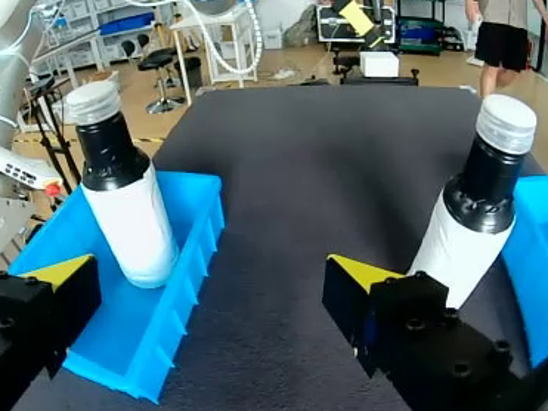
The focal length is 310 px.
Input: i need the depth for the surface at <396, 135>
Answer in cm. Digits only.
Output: 49.6
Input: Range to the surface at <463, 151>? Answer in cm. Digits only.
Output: 44.9
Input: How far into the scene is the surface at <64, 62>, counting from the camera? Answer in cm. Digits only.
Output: 315.7
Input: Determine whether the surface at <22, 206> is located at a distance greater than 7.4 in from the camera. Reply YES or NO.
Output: YES
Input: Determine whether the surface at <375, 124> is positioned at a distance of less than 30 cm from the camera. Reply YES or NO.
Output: NO
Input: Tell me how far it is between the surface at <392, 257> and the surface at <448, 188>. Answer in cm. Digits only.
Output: 13.7
